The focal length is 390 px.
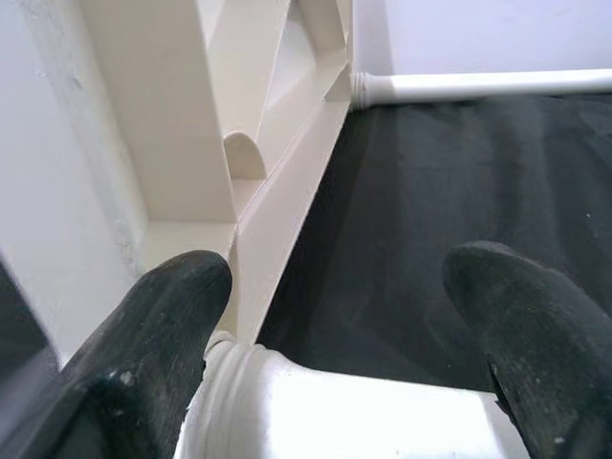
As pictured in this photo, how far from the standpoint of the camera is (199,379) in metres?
0.083

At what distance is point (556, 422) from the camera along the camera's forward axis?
63 millimetres

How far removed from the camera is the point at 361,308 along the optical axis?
0.797ft

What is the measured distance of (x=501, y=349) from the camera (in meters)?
0.077

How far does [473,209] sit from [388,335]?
0.652 ft

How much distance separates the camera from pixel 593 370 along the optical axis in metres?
0.056

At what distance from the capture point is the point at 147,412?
2.38 inches

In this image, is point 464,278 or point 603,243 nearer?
point 464,278

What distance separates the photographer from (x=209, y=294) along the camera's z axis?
3.41 inches

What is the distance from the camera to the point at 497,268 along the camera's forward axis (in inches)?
3.23

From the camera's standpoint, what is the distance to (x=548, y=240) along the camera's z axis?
318mm

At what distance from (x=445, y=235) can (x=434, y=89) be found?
12.32 inches

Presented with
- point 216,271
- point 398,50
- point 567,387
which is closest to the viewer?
point 567,387

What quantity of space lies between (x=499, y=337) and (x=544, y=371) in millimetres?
14

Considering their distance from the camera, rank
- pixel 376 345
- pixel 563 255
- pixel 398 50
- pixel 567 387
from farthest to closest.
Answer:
pixel 398 50, pixel 563 255, pixel 376 345, pixel 567 387

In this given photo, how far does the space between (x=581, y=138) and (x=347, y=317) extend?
1.472 feet

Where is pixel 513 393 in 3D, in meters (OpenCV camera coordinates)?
(0.039, 0.032, 0.073)

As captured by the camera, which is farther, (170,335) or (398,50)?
(398,50)

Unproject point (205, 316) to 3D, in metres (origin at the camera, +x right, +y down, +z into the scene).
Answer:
(-0.022, 0.020, 0.085)

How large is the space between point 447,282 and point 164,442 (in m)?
0.075

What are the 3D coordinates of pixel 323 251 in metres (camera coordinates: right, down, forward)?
(0.014, 0.021, 0.301)

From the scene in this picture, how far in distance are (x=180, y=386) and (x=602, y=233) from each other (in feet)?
1.225

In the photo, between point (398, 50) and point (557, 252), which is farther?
point (398, 50)
